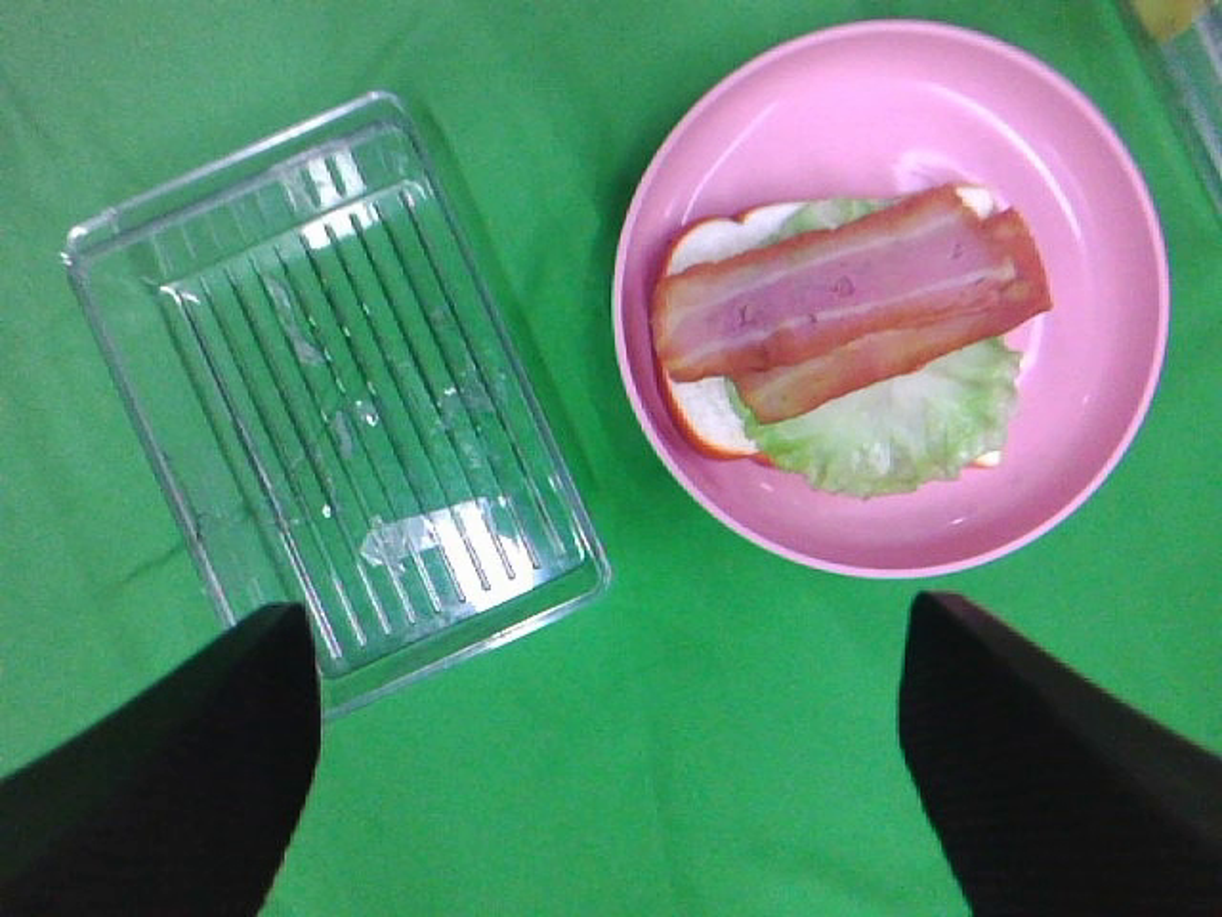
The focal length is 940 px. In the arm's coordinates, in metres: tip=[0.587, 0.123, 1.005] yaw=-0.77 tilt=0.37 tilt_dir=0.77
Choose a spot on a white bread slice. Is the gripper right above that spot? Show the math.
White bread slice: at (701, 409)
Spot straight below the gripper: (585, 500)
Error right in the picture ≈ 0.044 m
Error up in the picture ≈ 0.038 m
Picture right, in the arm's axes = (cos(yaw), sin(yaw)) = (cos(-0.77), sin(-0.77)) = (0.718, -0.696)
Picture up, in the arm's axes = (-sin(yaw), cos(yaw)) = (0.696, 0.718)
Move = error right × picture right + error up × picture up = 0.044 × (0.718, -0.696) + 0.038 × (0.696, 0.718) = (0.058, -0.003) m
New position = tip + move = (0.587, 0.123) + (0.058, -0.003) = (0.645, 0.120) m
Distance to move = √(0.058² + (-0.003)²) = 0.058 m
Lined up (within 0.02 m)? 0.058 ≥ 0.02, so no
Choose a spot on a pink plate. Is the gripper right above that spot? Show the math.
Pink plate: at (888, 106)
Spot straight below the gripper: (585, 500)
Error right in the picture ≈ 0.118 m
Error up in the picture ≈ 0.160 m
Picture right, in the arm's axes = (cos(yaw), sin(yaw)) = (cos(-0.77), sin(-0.77)) = (0.718, -0.696)
Picture up, in the arm's axes = (-sin(yaw), cos(yaw)) = (0.696, 0.718)
Move = error right × picture right + error up × picture up = 0.118 × (0.718, -0.696) + 0.160 × (0.696, 0.718) = (0.196, 0.033) m
New position = tip + move = (0.587, 0.123) + (0.196, 0.033) = (0.783, 0.156) m
Distance to move = √(0.196² + 0.033²) = 0.199 m
Lined up (within 0.02 m)? 0.199 ≥ 0.02, so no
